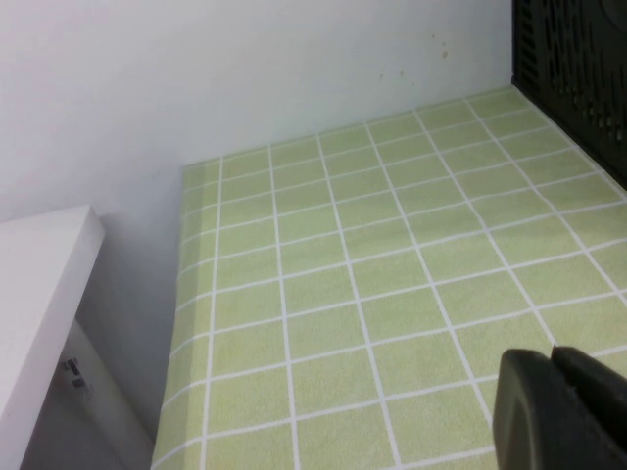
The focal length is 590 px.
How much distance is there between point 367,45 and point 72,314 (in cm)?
35.5

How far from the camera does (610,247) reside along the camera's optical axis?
0.379 m

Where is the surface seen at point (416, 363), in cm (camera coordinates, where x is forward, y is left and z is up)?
(33.5, -5.7, -6.9)

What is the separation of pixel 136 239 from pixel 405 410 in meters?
0.418

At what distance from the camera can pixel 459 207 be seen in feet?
1.465

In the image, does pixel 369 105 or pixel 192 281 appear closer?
pixel 192 281

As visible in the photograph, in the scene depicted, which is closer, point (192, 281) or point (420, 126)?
point (192, 281)

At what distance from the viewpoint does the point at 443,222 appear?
1.428ft

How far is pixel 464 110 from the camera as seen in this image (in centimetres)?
57.3

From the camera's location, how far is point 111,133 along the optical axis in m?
0.573

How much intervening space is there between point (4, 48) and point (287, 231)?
29.6cm

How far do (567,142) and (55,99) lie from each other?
0.448 m

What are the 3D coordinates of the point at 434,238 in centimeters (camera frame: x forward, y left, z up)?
(42.3, -8.4, 0.1)

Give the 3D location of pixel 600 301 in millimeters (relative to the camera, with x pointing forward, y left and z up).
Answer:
(345, -163, -35)

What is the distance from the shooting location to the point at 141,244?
25.48 inches

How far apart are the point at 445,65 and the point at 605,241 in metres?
0.268

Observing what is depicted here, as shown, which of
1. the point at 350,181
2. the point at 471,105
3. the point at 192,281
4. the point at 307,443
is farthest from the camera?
the point at 471,105

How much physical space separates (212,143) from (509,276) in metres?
0.335

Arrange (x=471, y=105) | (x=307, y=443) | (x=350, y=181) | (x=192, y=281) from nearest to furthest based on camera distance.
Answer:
(x=307, y=443)
(x=192, y=281)
(x=350, y=181)
(x=471, y=105)

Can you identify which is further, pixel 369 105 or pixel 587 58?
pixel 369 105

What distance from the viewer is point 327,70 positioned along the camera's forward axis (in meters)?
0.568

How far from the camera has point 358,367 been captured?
0.341 m

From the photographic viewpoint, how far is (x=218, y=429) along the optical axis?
1.073 feet
